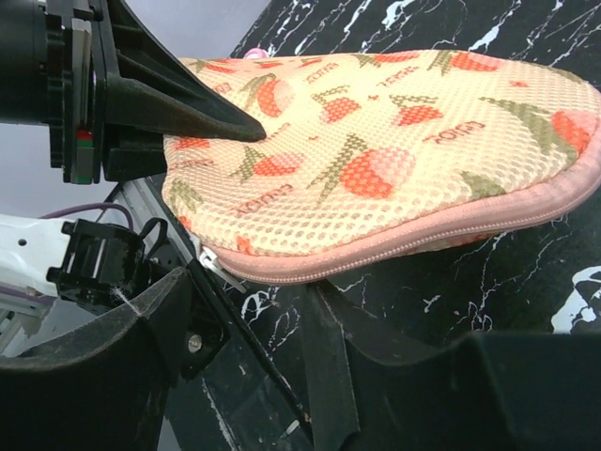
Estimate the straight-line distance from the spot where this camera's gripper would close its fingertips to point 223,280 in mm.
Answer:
304

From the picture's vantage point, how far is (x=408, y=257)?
33.5 centimetres

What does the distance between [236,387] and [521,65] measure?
0.335 metres

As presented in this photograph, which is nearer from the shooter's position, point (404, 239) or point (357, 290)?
point (404, 239)

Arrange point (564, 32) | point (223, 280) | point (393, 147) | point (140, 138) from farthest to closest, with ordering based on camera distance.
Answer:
point (223, 280)
point (564, 32)
point (140, 138)
point (393, 147)

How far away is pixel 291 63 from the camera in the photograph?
250mm

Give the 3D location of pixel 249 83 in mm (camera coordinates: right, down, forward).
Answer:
(-30, -82, 233)

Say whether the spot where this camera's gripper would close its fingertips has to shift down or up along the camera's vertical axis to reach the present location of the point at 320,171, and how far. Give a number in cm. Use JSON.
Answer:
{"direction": "up", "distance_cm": 3.8}

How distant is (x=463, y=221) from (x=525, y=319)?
197mm

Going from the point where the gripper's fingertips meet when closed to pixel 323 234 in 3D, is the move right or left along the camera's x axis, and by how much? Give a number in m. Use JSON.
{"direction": "right", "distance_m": 0.028}

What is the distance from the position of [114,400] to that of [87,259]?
0.336 metres

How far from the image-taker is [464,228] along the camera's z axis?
4.59 inches

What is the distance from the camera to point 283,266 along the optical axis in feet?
0.377

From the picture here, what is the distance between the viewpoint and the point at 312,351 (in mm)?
104

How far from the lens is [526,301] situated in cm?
27.7

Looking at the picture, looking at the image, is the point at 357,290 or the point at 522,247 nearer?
the point at 522,247

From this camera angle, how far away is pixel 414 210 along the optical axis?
114 millimetres

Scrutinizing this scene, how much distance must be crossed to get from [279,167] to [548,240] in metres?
0.219

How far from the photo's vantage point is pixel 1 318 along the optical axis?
73.5 centimetres

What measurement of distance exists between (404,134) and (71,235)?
0.331 metres

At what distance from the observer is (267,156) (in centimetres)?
16.8

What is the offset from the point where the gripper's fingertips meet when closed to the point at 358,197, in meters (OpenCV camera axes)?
(0.038, -0.027, -0.026)

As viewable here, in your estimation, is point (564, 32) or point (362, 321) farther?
point (564, 32)

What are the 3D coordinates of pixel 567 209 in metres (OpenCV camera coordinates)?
(0.076, -0.004, 0.123)

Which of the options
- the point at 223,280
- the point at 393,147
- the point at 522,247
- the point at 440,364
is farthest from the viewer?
the point at 223,280

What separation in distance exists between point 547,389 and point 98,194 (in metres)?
0.732

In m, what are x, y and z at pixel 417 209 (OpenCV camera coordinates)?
(0.031, -0.004, 0.114)
